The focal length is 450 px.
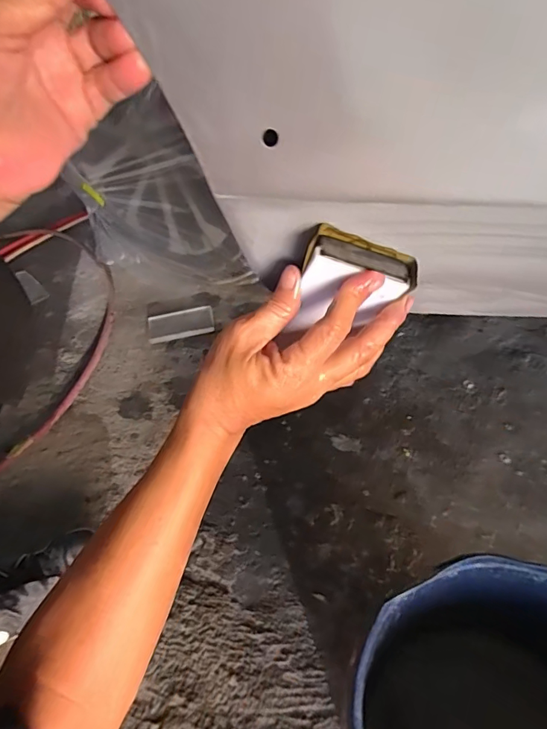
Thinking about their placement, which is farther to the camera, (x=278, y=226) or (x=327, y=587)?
(x=327, y=587)

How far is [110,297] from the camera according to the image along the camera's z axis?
40.45 inches

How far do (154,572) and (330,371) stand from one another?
177 mm

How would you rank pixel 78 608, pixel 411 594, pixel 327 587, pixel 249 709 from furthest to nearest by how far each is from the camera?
pixel 327 587, pixel 249 709, pixel 411 594, pixel 78 608

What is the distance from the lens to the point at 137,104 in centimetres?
75.9

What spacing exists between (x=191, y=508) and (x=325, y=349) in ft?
0.464

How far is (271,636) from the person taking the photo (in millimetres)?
517

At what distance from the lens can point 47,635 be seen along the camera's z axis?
278mm

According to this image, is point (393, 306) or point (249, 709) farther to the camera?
point (249, 709)

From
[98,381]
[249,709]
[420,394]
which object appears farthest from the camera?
[98,381]

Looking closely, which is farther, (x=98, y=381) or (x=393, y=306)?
(x=98, y=381)

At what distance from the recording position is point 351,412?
0.734 m

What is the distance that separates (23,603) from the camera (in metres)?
0.512

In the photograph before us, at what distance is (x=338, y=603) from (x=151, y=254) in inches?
31.08

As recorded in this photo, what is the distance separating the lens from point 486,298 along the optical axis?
1.112 feet

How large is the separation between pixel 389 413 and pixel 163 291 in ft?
1.936

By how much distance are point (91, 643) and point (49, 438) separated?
0.553 meters

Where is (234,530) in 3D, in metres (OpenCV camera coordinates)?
(-0.052, 0.226, 0.611)

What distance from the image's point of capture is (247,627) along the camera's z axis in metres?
0.527

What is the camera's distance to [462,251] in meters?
0.300

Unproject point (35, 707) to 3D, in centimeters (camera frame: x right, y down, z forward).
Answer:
(-13.5, 19.5, 25.5)

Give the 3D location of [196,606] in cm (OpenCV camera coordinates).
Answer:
(-9.3, 29.5, 54.7)

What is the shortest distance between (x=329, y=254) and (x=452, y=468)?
474 mm
